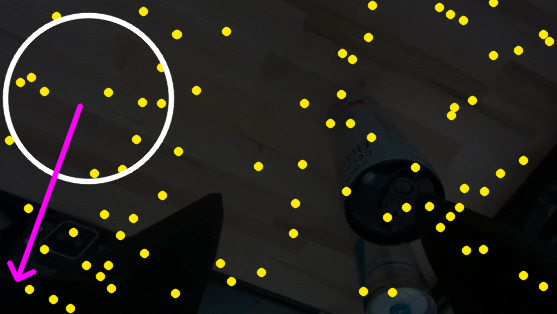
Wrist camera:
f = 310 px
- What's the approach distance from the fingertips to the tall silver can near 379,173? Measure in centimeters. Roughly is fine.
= 5
